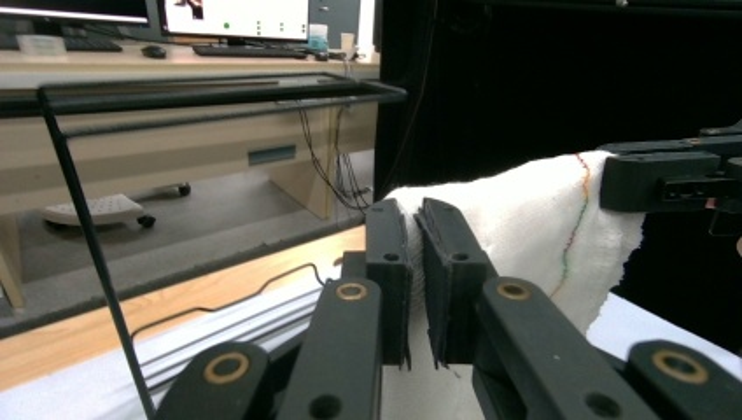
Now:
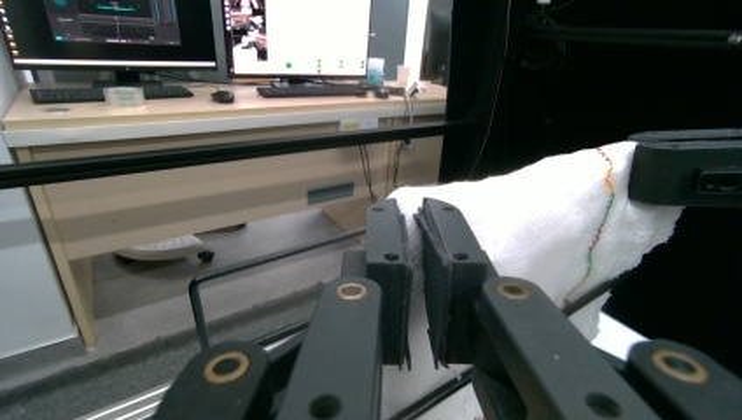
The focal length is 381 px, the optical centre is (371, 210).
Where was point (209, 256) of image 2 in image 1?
[149, 221]
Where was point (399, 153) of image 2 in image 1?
[340, 116]
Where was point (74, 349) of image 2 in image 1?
[1, 309]
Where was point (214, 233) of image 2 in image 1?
[155, 199]
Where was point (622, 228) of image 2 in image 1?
moved
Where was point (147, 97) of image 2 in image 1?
[70, 48]
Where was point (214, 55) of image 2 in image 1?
[145, 10]
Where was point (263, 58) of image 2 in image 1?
[198, 17]
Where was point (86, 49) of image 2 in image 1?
out of view
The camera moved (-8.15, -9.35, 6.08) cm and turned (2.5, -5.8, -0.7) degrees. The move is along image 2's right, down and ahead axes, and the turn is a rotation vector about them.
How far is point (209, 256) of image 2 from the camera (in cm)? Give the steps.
Same point in image 1: (149, 221)
Lens distortion: small
Corrected for the turn = (149, 221) rotated by (-2.5, 5.8, 0.7) degrees = (197, 234)
Disparity in y = 234 - 256 = -22 px
Pixels from centre = 234 - 210 = 24 px
Depth = (focal length × move down - pixels from centre × move ahead) / disparity = (381 × (-9.35) - 24 × 6.08) / (-22) = (-3562.35 - 145.92) / (-22) = -3708.27 / (-22) = 168.6 cm
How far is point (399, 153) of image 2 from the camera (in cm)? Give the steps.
Same point in image 1: (340, 116)
Lens distortion: small
Corrected for the turn = (340, 116) rotated by (-2.5, 5.8, 0.7) degrees = (380, 134)
Disparity in x = 380 - 399 = -19 px
Pixels from centre = 380 - 371 = 9 px
Depth = (focal length × move right - pixels from centre × move ahead) / disparity = (381 × (-8.15) - 9 × 6.08) / (-19) = (-3105.15 - 54.72) / (-19) = -3159.87 / (-19) = 166.3 cm
